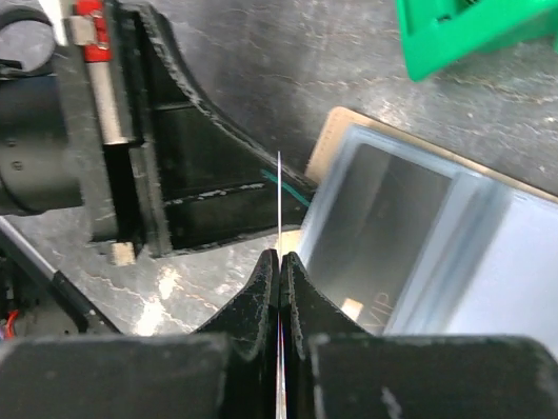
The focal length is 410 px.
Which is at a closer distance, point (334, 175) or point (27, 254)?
point (334, 175)

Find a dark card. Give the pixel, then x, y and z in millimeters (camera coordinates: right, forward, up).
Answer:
(387, 220), at (50, 189, -5)

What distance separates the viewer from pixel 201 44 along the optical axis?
23.7cm

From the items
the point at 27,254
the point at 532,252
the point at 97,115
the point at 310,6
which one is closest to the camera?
the point at 97,115

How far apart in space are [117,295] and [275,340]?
253 mm

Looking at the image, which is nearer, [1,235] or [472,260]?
[472,260]

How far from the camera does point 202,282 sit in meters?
0.257

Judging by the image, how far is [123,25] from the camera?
14.9 centimetres

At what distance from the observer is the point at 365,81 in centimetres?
19.4

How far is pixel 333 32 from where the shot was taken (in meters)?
0.199

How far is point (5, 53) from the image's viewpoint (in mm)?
328

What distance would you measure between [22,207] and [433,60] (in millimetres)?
170

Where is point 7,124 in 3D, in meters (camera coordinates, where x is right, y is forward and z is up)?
(-0.102, 0.155, 0.032)

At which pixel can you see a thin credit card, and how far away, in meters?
(280, 195), 0.190 meters

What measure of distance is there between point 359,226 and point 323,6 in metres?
0.108

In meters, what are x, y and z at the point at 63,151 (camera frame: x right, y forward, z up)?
(-0.082, 0.158, 0.022)

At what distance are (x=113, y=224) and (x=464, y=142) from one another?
0.148 meters

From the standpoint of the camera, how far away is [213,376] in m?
0.034

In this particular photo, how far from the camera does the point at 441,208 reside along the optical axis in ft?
0.603
